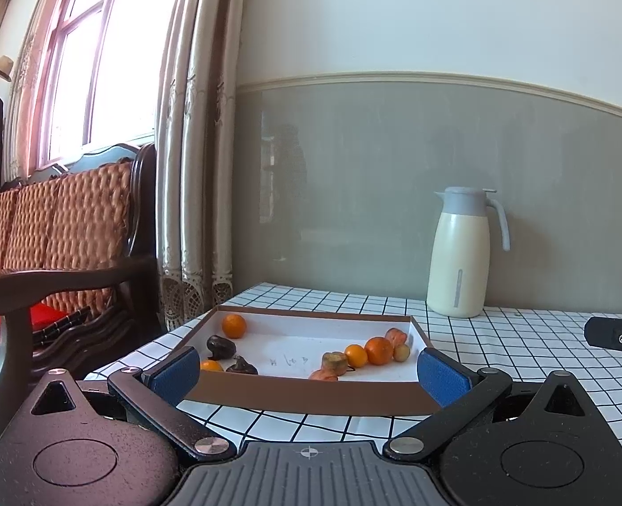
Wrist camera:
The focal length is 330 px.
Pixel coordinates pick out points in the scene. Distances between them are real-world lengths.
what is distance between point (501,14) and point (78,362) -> Between point (501,14) and point (78,362), the distance is 1437 mm.
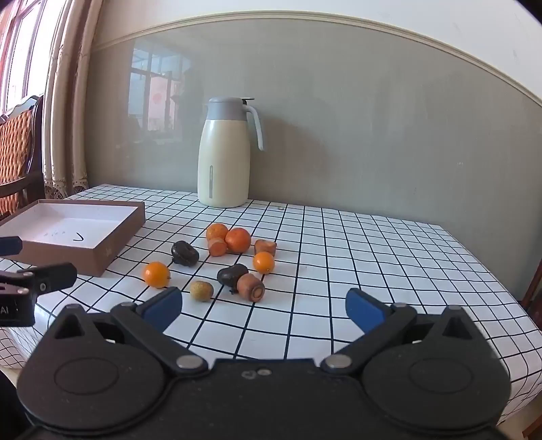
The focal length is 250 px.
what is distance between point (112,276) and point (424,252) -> Between point (112,276) and point (424,252), the distance is 587 mm.
